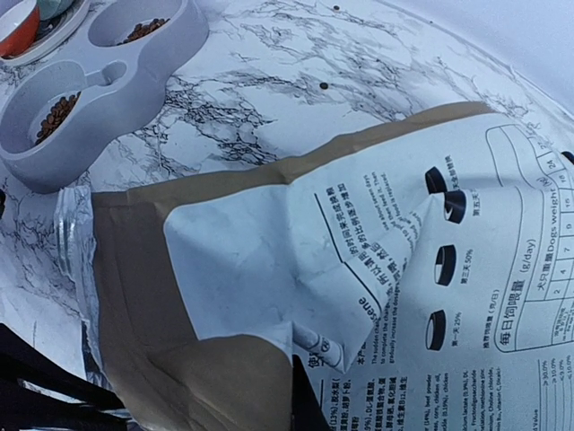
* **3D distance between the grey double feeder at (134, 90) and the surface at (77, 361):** 25.8 cm
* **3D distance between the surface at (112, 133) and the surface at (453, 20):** 48.6 cm
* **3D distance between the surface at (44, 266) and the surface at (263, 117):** 26.6 cm
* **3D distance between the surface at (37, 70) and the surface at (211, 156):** 25.6 cm
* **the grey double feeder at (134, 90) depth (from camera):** 26.0 cm
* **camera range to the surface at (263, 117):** 29.3 cm
